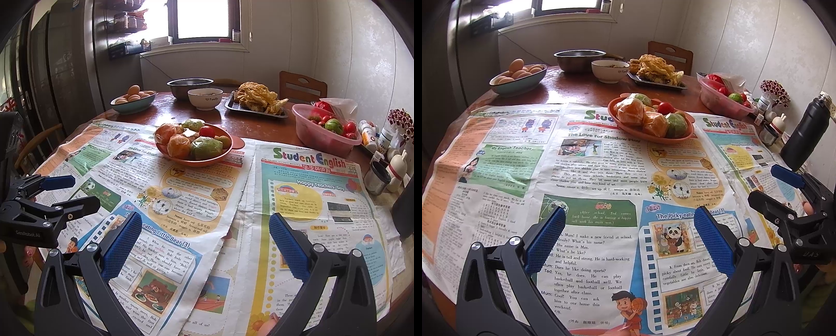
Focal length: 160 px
Input: What depth would a depth sensor at the camera report for the white bowl at (205,99)? Use m.
Output: 0.440 m.
Input: Please report the distance between the lens and the point at (232,60). Use m.
Output: 1.040 m.
Input: Estimate the distance that separates the pink basin at (310,134) and the red tomato at (206,130). Use m.
Output: 0.234 m.
